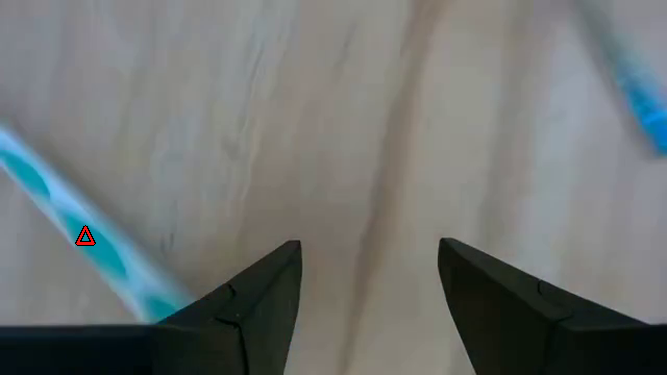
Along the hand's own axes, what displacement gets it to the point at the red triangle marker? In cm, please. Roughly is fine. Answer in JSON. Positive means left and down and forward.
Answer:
{"left_cm": 8, "down_cm": -1, "forward_cm": -1}
